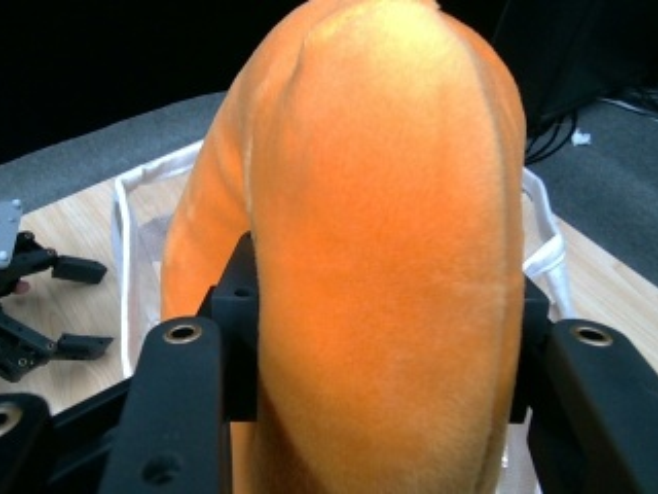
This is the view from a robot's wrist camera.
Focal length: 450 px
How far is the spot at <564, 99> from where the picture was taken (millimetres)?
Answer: 1424
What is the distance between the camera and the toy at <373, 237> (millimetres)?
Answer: 66
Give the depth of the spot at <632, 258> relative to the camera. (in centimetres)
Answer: 122.3
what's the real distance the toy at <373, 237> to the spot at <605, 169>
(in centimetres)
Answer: 164.4
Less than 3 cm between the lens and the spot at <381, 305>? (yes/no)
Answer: no
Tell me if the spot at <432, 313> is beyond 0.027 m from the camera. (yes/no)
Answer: yes
